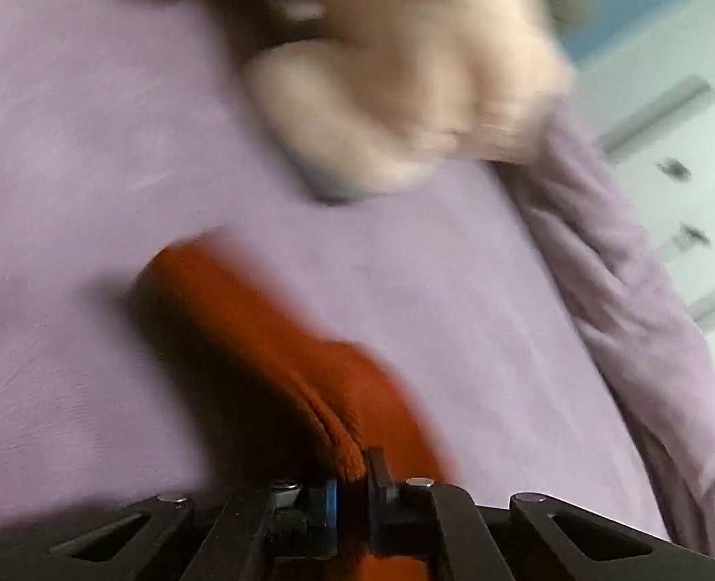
Between the plush toy at (399, 79) and the spot at pixel (687, 209), how far is it, in millimeters? No need to be exact. approx 2028mm
Compute the depth of the plush toy at (399, 79) in camera coordinates. Give it in millimeters. No need to be exact. Close to 247mm.
How far would I have to move to get from the spot at pixel (613, 407) to the spot at pixel (676, 232) in a straight line, in millimeters? No need to be exact. Estimated: 1536mm.
At what distance from the camera does the spot at pixel (322, 428) appear, in millimeters? No need to be exact. That's 132mm.
the spot at pixel (676, 232) or the spot at pixel (613, 407) nearer to camera The spot at pixel (613, 407), by the look of it.
